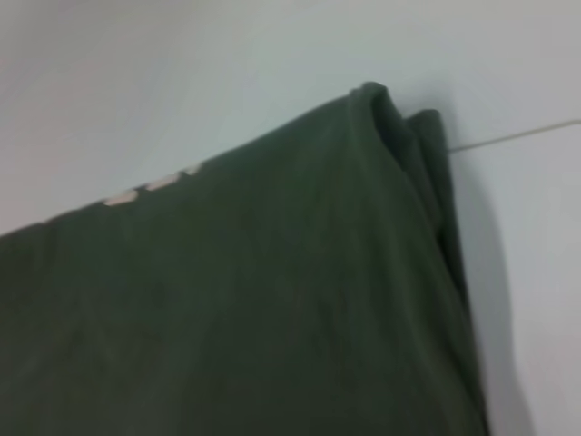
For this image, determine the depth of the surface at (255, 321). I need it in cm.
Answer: Approx. 31.6 centimeters.
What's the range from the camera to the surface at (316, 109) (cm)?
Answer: Approx. 36.2 centimeters.
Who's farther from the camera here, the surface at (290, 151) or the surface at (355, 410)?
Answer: The surface at (290, 151).
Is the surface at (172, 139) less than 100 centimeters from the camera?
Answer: Yes.
